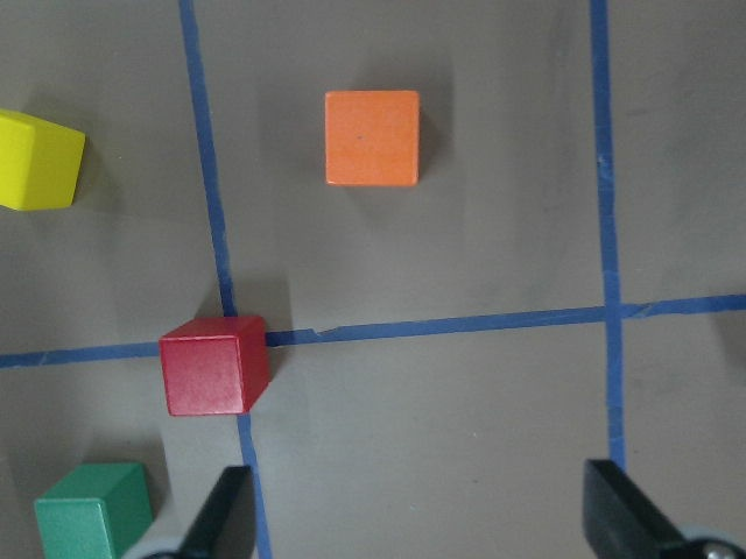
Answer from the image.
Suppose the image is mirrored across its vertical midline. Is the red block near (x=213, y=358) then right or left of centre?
right
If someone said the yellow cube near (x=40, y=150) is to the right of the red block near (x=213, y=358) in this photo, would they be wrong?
yes
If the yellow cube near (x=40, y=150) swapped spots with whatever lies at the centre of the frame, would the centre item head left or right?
left
